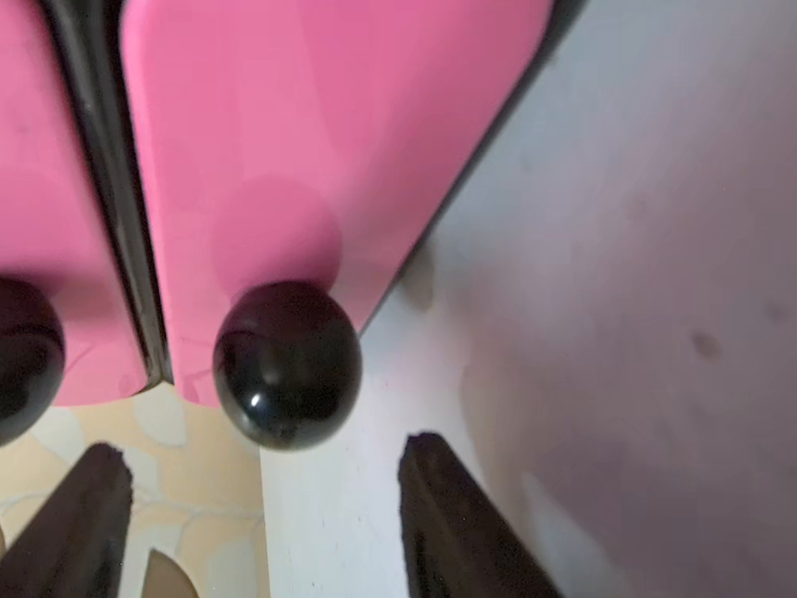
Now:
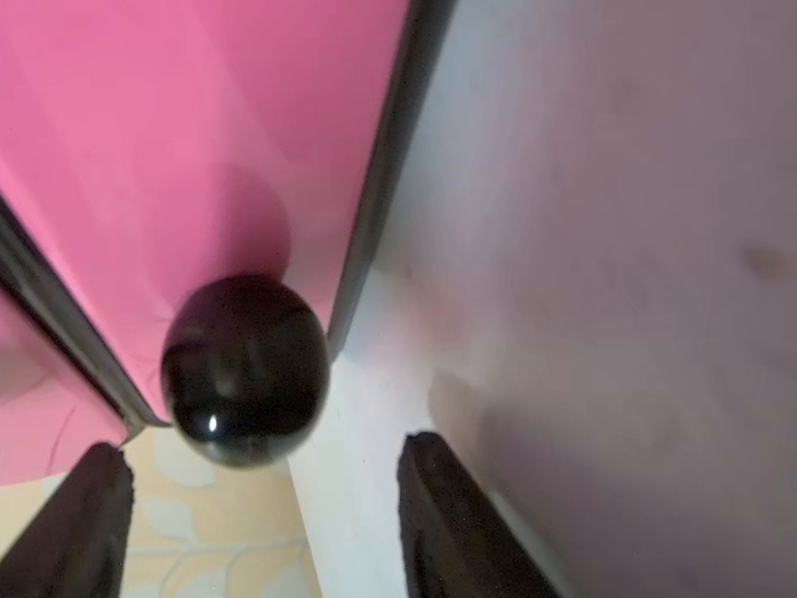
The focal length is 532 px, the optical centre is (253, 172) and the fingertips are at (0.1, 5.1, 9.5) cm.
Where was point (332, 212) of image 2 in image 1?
[384, 250]
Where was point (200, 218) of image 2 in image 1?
[274, 229]
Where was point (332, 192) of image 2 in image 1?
[388, 235]
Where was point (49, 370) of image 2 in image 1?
[112, 305]
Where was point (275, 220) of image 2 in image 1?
[332, 242]
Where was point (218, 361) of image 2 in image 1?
[268, 352]
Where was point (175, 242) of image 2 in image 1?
[247, 244]
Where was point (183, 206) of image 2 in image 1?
[264, 216]
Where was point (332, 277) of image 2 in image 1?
[371, 301]
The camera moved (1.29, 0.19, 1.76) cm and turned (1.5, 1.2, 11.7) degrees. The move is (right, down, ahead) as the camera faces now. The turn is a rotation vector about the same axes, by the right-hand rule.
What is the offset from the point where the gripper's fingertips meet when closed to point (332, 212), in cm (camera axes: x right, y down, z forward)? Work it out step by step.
Same point in image 1: (384, 250)
Lens distortion: small
With the camera's turn undone = (384, 250) rotated by (-1.5, -1.2, -11.7) degrees = (387, 237)
Disparity in x = 387 - 332 = 55 px
Pixels from centre = 387 - 253 = 134 px
Depth = (focal length * move right - pixels from centre * move ahead) / disparity = (532 * 1.29 - 134 * 1.76) / 55 = (686.28 - 235.84) / 55 = 450.44 / 55 = 8.2 cm
Right of the camera = (x - centre x) * depth / focal length = (332 - 253) * 8.2 / 532 = 1.2 cm
Down from the camera = (y - centre y) * depth / focal length = (212 - 172) * 8.2 / 532 = 0.6 cm
From the fingertips = (right, down, depth) - fingertips = (1.2, 0.6, 8.2) - (0.1, 5.1, 9.5) = (1.1, -4.5, -1.3) cm
Would the fingertips close on that exact spot? no
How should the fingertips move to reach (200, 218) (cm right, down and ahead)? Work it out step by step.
Same point in image 1: (274, 229)
Lens distortion: small
With the camera's turn undone = (274, 229) rotated by (-1.5, -1.2, -11.7) degrees = (276, 239)
Disparity in x = 276 - 200 = 76 px
Pixels from centre = 276 - 253 = 23 px
Depth = (focal length * move right - pixels from centre * move ahead) / disparity = (532 * 1.29 - 23 * 1.76) / 76 = (686.28 - 40.48) / 76 = 645.8 / 76 = 8.5 cm
Right of the camera = (x - centre x) * depth / focal length = (200 - 253) * 8.5 / 532 = -0.8 cm
Down from the camera = (y - centre y) * depth / focal length = (218 - 172) * 8.5 / 532 = 0.7 cm
From the fingertips = (right, down, depth) - fingertips = (-0.8, 0.7, 8.5) - (0.1, 5.1, 9.5) = (-0.9, -4.4, -1.0) cm
Would the fingertips close on that exact spot? no
